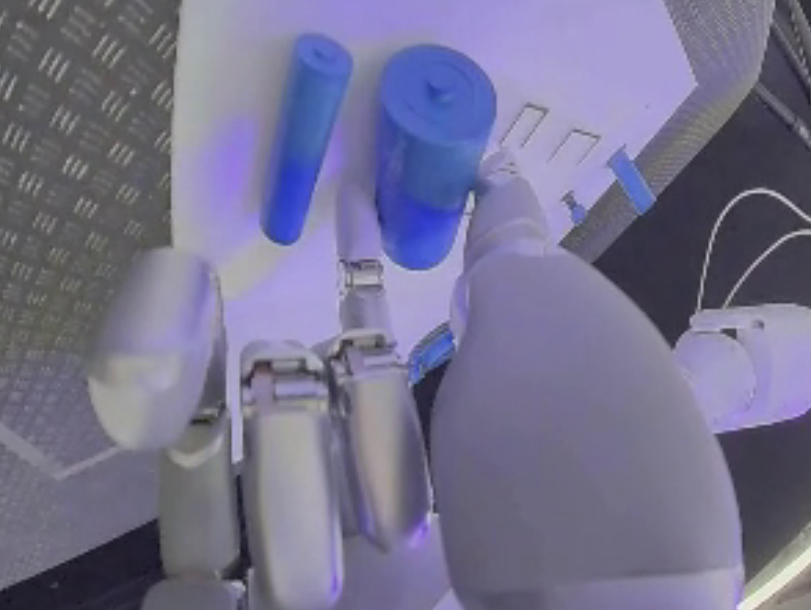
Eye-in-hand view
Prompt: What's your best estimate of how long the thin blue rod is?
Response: 0.053 metres

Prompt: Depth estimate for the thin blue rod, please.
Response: 0.085 metres

